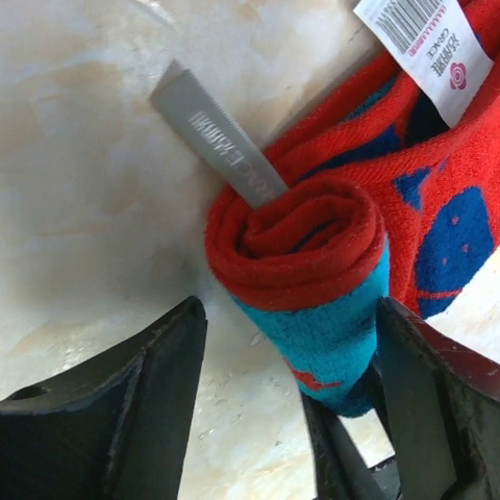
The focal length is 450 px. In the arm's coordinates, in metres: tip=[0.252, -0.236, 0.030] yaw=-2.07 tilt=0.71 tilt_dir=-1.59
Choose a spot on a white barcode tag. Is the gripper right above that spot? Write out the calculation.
White barcode tag: pixel (423, 31)
Where the gripper would land: (288, 308)
Offset right in the image ~ 0.063 m
Offset up in the image ~ 0.078 m
Image right, in the arm's axes = (cos(yaw), sin(yaw)) = (cos(-2.07), sin(-2.07)) = (-0.479, -0.878)
Image up, in the arm's axes = (-sin(yaw), cos(yaw)) = (0.878, -0.479)
Move = offset right * image right + offset up * image up = 0.063 * (-0.479, -0.878) + 0.078 * (0.878, -0.479) = (0.038, -0.093) m
Target = tip + move = (0.252, -0.236) + (0.038, -0.093) = (0.290, -0.329) m
Length of the move = sqrt(0.038**2 + (-0.093)**2) = 0.100 m
Lined up (within 0.02 m)? 0.100 >= 0.02, so no
